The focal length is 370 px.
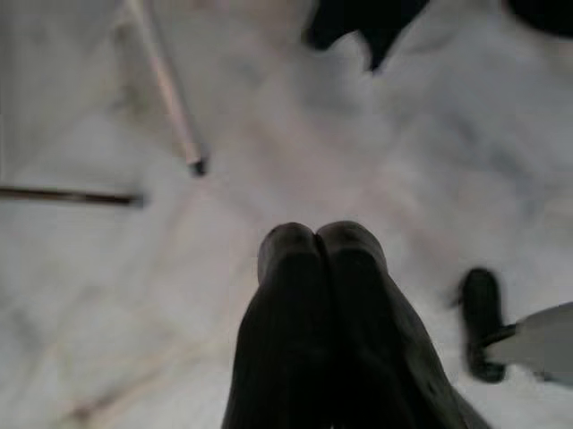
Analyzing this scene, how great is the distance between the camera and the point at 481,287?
545 millimetres

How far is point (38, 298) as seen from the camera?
71.7cm

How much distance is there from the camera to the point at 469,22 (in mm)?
722

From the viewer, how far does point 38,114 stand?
2.499 ft

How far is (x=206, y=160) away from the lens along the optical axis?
673 mm

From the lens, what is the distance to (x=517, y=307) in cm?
63.1

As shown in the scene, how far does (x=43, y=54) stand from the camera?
0.760 m

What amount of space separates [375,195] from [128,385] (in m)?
0.570

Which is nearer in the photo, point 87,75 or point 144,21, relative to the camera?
point 144,21

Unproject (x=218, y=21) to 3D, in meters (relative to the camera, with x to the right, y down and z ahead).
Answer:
(-0.144, -0.392, 0.739)

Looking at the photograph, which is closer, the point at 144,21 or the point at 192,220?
the point at 144,21

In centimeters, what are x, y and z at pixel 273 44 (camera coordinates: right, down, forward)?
(-3.1, -33.9, 72.7)

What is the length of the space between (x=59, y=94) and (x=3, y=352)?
0.535m

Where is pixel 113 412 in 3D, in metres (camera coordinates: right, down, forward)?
(-0.322, 0.369, 0.656)

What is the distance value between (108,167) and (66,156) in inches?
4.10

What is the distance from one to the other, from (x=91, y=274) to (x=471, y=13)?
0.919m

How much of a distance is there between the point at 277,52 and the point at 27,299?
0.707 m

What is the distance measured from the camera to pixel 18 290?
2.376 ft

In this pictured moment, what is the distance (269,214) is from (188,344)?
10.99 inches

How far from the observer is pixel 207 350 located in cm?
64.7

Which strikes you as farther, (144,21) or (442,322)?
(442,322)
